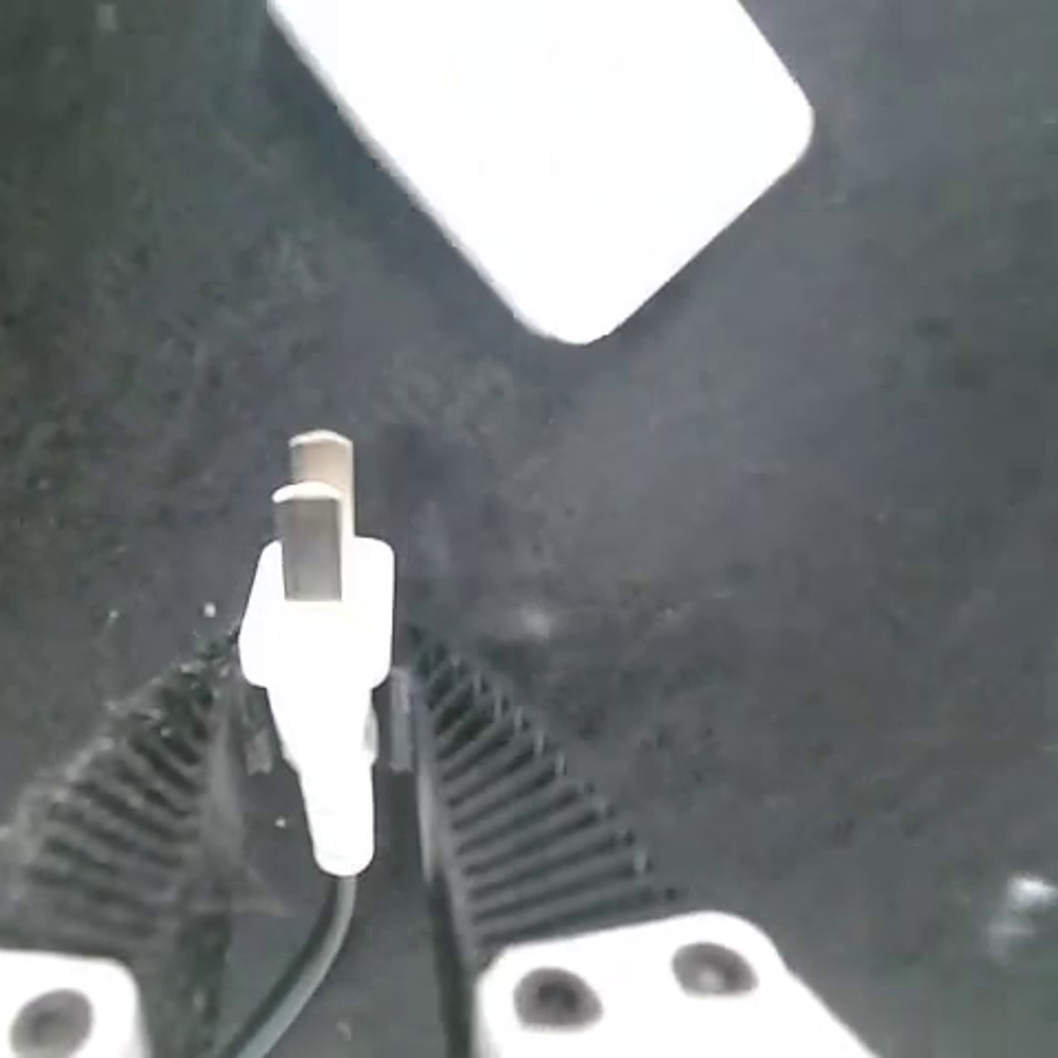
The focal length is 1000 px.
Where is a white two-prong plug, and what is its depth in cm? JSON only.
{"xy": [320, 629], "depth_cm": 10.9}
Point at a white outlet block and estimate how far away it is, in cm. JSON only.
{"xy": [552, 131], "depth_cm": 9.5}
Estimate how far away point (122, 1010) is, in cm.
7.2
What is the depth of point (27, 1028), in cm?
7.2
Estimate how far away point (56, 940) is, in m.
0.08
